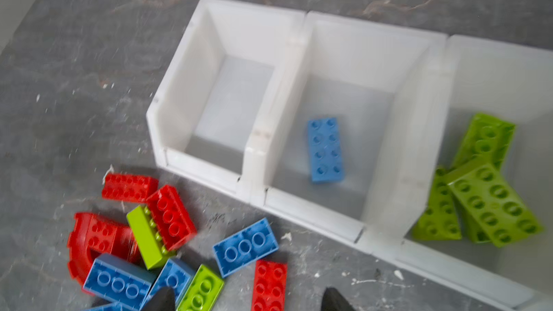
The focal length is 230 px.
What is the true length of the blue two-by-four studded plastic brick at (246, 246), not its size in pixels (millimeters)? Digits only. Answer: 65
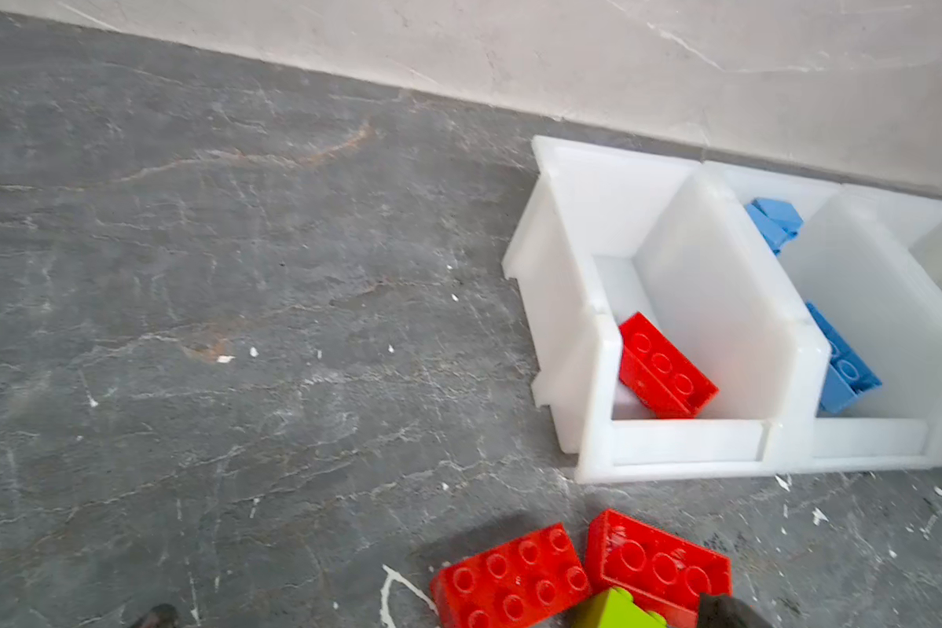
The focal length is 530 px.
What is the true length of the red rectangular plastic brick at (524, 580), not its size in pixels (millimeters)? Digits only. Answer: 66
